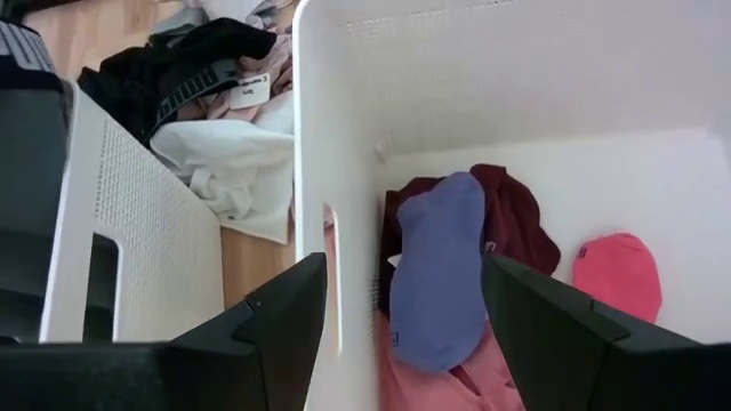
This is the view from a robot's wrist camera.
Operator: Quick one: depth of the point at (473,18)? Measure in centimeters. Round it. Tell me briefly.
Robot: The estimated depth of the point at (473,18) from the camera is 21 cm.
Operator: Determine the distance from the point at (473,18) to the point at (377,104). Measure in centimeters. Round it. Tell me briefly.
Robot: Measured in 3D, the distance from the point at (473,18) to the point at (377,104) is 10 cm.
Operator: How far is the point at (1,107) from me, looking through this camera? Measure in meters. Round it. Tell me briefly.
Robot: The camera sees the point at (1,107) at a depth of 0.21 m.
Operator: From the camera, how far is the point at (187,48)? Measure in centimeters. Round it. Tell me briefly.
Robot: In camera coordinates, the point at (187,48) has a depth of 39 cm.
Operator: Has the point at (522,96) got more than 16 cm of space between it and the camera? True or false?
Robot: True
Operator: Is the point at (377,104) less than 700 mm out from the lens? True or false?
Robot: True
